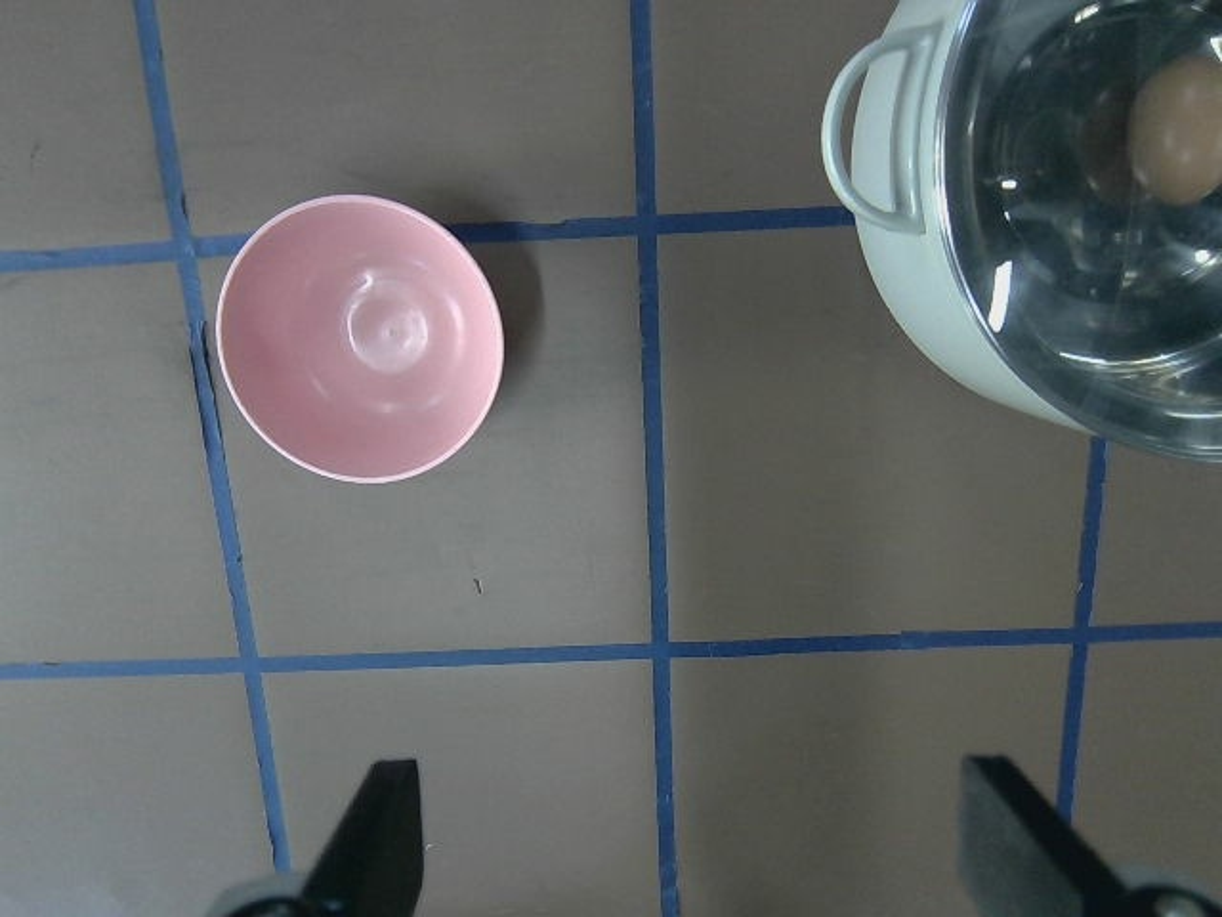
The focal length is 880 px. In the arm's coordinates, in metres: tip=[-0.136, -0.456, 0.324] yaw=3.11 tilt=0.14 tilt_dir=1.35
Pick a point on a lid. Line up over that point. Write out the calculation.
Lid: pixel (1079, 113)
Where the gripper would land: (655, 423)
Gap right in the image ≈ 0.182 m
Gap up in the image ≈ 0.148 m
Image right, in the arm's axes = (cos(yaw), sin(yaw)) = (cos(3.11), sin(3.11)) = (-1.000, 0.032)
Image up, in the arm's axes = (-sin(yaw), cos(yaw)) = (-0.032, -1.000)
Move = gap right · image right + gap up · image up = 0.182 · (-1.000, 0.032) + 0.148 · (-0.032, -1.000) = (-0.187, -0.142) m
Goal = tip + move = (-0.136, -0.456) + (-0.187, -0.142) = (-0.323, -0.598) m
Length of the move = √((-0.187)² + (-0.142)²) = 0.235 m
Lined up to begin with (within 0.02 m)? 0.235 ≥ 0.02, so no
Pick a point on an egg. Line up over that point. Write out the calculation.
Egg: pixel (1177, 106)
Where the gripper would land: (655, 423)
Gap right in the image ≈ 0.213 m
Gap up in the image ≈ 0.148 m
Image right, in the arm's axes = (cos(yaw), sin(yaw)) = (cos(3.11), sin(3.11)) = (-1.000, 0.032)
Image up, in the arm's axes = (-sin(yaw), cos(yaw)) = (-0.032, -1.000)
Move = gap right · image right + gap up · image up = 0.213 · (-1.000, 0.032) + 0.148 · (-0.032, -1.000) = (-0.218, -0.141) m
Goal = tip + move = (-0.136, -0.456) + (-0.218, -0.141) = (-0.354, -0.597) m
Length of the move = √((-0.218)² + (-0.141)²) = 0.260 m
Lined up to begin with (within 0.02 m)? 0.260 ≥ 0.02, so no
